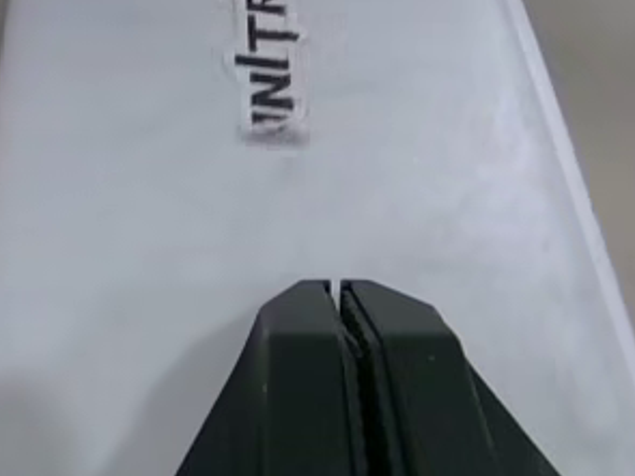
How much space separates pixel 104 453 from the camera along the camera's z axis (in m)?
0.091

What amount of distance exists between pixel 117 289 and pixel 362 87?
4.6 cm

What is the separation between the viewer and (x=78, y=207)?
0.110 meters

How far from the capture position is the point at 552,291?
10.3 cm

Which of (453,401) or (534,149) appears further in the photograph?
(534,149)

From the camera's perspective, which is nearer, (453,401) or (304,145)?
(453,401)

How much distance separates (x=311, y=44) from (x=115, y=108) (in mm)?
30

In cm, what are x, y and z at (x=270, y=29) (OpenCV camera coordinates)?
(-0.7, -3.1, 12.8)

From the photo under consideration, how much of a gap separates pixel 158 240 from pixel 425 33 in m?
0.052

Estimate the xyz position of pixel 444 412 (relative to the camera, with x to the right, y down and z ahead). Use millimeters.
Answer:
(10, 14, 68)

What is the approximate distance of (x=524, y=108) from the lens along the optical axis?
0.395 feet

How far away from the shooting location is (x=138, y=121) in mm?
118

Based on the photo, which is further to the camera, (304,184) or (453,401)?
(304,184)

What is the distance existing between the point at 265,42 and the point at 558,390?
0.214 feet

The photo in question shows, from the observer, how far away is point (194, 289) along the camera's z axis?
0.337ft

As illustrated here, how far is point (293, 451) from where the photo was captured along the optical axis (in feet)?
0.211

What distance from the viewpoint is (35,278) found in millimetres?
104

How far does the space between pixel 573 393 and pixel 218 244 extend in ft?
0.149

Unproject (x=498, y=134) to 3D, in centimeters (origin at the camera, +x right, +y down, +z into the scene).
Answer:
(2.5, -1.4, 11.8)

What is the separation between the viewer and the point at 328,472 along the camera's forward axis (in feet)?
0.207
